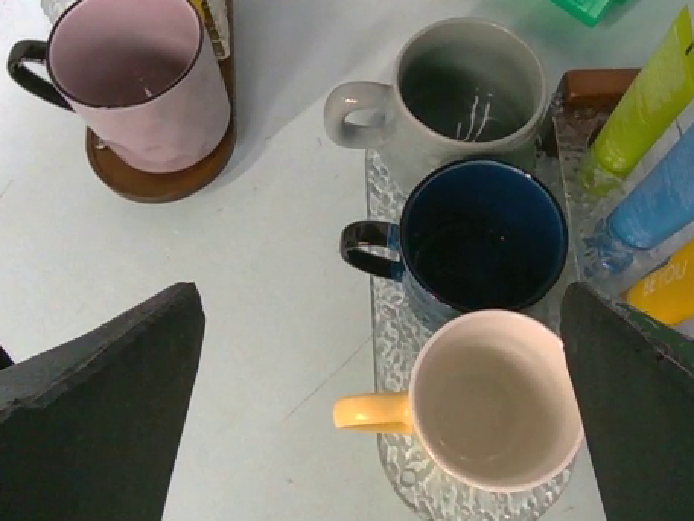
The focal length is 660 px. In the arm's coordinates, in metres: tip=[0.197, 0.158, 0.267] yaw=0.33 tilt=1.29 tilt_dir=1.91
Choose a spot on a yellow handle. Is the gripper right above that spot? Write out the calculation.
Yellow handle: at (373, 412)
Spot straight below the gripper: (396, 395)
Gap right in the image ≈ -0.011 m
Gap up in the image ≈ -0.008 m
Image right, in the arm's axes = (cos(yaw), sin(yaw)) = (cos(0.33), sin(0.33)) = (0.946, 0.324)
Image up, in the arm's axes = (-sin(yaw), cos(yaw)) = (-0.324, 0.946)
Move = gap right * image right + gap up * image up = -0.011 * (0.946, 0.324) + (-0.008) * (-0.324, 0.946) = (-0.008, -0.011) m
Goal = tip + move = (0.197, 0.158) + (-0.008, -0.011) = (0.189, 0.147) m
Distance to move = sqrt((-0.008)^2 + (-0.011)^2) = 0.014 m
Lined up (within 0.02 m)? 0.014 < 0.02, so yes
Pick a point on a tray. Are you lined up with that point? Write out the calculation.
Tray: at (477, 514)
Spot straight below the gripper: (396, 395)
Gap right in the image ≈ 0.042 m
Gap up in the image ≈ -0.053 m
Image right, in the arm's axes = (cos(yaw), sin(yaw)) = (cos(0.33), sin(0.33)) = (0.946, 0.324)
Image up, in the arm's axes = (-sin(yaw), cos(yaw)) = (-0.324, 0.946)
Move = gap right * image right + gap up * image up = 0.042 * (0.946, 0.324) + (-0.053) * (-0.324, 0.946) = (0.057, -0.037) m
Goal = tip + move = (0.197, 0.158) + (0.057, -0.037) = (0.254, 0.121) m
Distance to move = sqrt(0.057^2 + (-0.037)^2) = 0.068 m
Lined up (within 0.02 m)? 0.068 >= 0.02, so no
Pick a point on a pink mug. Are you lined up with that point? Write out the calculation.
Pink mug: at (127, 54)
Spot straight below the gripper: (396, 395)
Gap right in the image ≈ -0.170 m
Gap up in the image ≈ 0.214 m
Image right, in the arm's axes = (cos(yaw), sin(yaw)) = (cos(0.33), sin(0.33)) = (0.946, 0.324)
Image up, in the arm's axes = (-sin(yaw), cos(yaw)) = (-0.324, 0.946)
Move = gap right * image right + gap up * image up = -0.170 * (0.946, 0.324) + 0.214 * (-0.324, 0.946) = (-0.230, 0.147) m
Goal = tip + move = (0.197, 0.158) + (-0.230, 0.147) = (-0.033, 0.305) m
Distance to move = sqrt((-0.230)^2 + 0.147^2) = 0.273 m
Lined up (within 0.02 m)? 0.273 >= 0.02, so no
